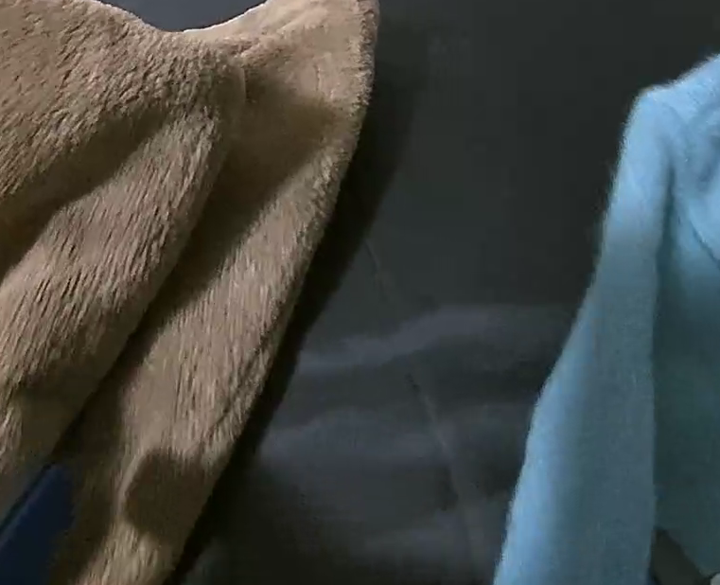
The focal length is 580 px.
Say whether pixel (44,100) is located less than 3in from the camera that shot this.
nope

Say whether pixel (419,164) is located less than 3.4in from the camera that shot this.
nope

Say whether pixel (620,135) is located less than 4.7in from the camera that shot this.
nope

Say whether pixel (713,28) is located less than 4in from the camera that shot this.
nope

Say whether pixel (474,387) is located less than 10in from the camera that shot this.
yep

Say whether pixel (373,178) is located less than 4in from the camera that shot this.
nope

